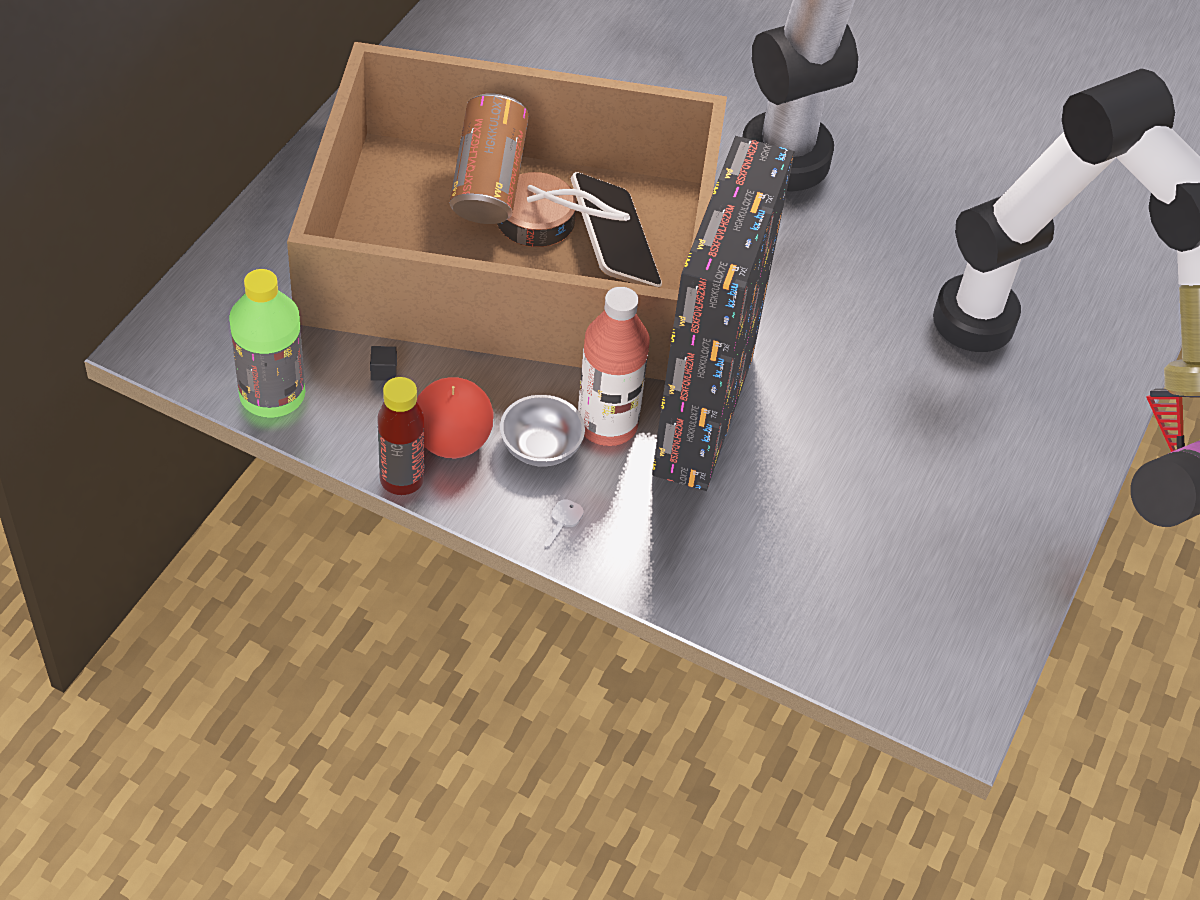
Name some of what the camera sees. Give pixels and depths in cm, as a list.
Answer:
- box (720, 311): 165.0 cm

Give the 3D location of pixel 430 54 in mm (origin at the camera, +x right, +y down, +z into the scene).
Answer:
(-180, -420, 2029)

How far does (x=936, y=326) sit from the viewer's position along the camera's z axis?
1994 mm

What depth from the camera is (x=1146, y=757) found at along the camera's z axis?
2.58 m

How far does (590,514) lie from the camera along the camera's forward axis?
1.82 metres

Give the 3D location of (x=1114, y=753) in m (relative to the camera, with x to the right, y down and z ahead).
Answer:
(0.693, 0.409, 2.576)

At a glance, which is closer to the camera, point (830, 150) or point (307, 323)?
point (307, 323)

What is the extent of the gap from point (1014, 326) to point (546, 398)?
1.627 feet

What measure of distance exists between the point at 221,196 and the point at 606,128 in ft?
1.84

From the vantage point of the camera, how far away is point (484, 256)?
201.4cm

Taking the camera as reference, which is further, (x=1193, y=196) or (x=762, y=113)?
(x=762, y=113)

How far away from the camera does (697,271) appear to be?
5.352 ft

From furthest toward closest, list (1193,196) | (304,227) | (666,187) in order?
(666,187), (304,227), (1193,196)

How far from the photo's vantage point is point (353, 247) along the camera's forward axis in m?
1.85

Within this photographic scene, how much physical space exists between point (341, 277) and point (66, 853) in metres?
0.94

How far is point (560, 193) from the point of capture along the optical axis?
1977mm

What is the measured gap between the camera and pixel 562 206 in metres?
2.02

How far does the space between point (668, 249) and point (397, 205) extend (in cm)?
29.5
